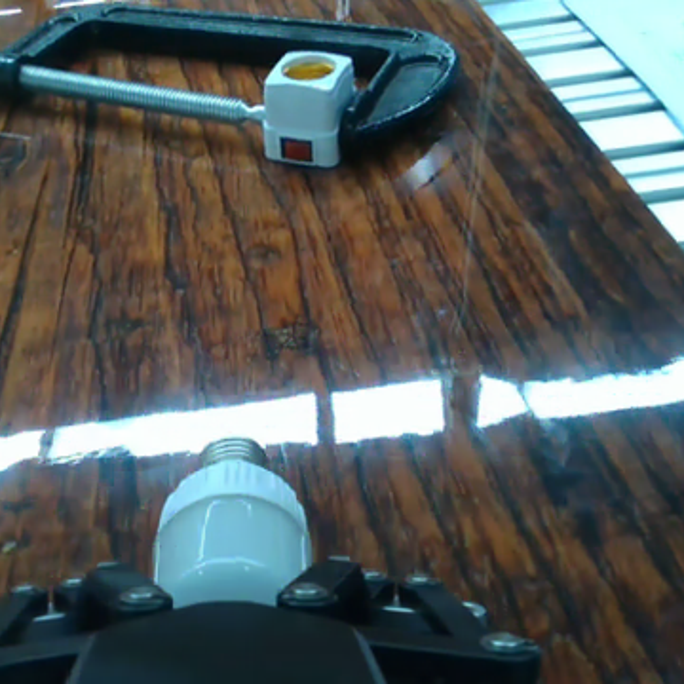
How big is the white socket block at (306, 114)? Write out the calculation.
Real size ~ 6.1 cm
Edges: (300, 164), (314, 53)
Size in pixels = sqrt((314 - 300)**2 + (164 - 53)**2) = 112 px
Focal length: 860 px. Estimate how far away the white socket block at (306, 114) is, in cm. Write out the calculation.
Depth = focal length * real size / size in pixels = 860 * 6.1 / 112 = 46.8 cm
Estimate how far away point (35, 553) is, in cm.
31.0
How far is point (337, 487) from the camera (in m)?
0.32
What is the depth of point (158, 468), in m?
0.33
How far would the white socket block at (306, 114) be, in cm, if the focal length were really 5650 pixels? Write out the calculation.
Depth = focal length * real size / size in pixels = 5650 * 6.1 / 112 = 307.7 cm
